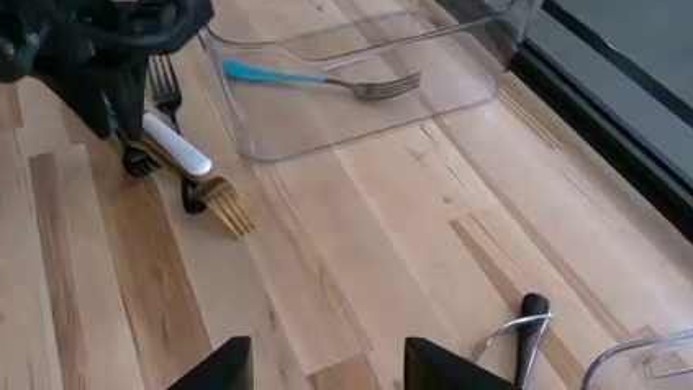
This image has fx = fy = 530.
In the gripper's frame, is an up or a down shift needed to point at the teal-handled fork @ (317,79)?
up

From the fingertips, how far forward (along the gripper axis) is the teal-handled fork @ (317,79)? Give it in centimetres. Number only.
39.1

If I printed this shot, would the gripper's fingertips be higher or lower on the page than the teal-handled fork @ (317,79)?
lower

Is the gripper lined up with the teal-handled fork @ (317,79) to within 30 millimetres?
no

